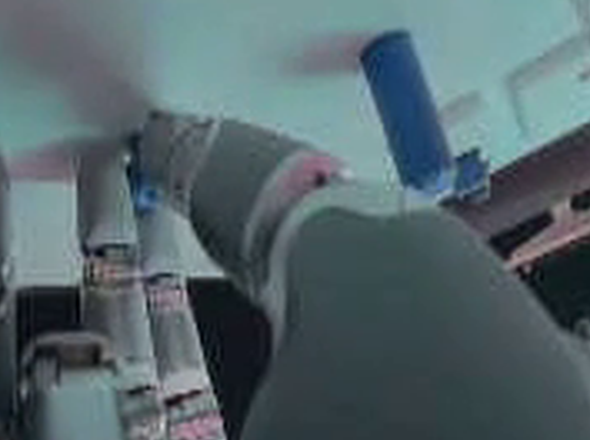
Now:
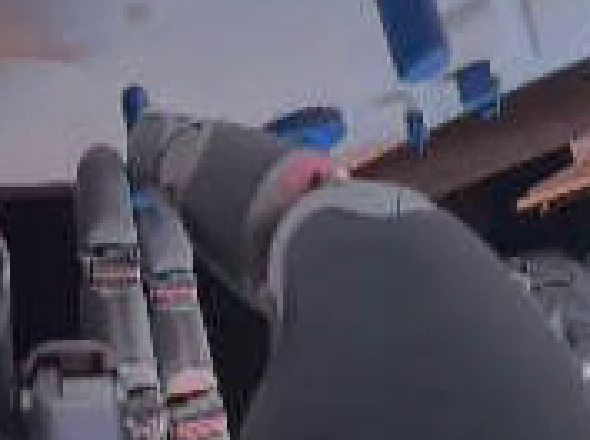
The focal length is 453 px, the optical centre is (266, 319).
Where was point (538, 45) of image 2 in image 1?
[525, 127]
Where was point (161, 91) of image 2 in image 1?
hidden
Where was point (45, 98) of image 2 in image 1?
[49, 210]
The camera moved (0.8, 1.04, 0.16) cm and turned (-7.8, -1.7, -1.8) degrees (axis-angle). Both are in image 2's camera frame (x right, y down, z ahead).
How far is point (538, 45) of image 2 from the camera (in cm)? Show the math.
Same point in image 1: (525, 127)
Lens distortion: too large to triangulate
Depth by eye ≈ 22.4 cm
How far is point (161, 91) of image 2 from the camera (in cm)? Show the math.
Same point in image 1: hidden, so can't triangulate
Depth by eye ≈ 17.5 cm
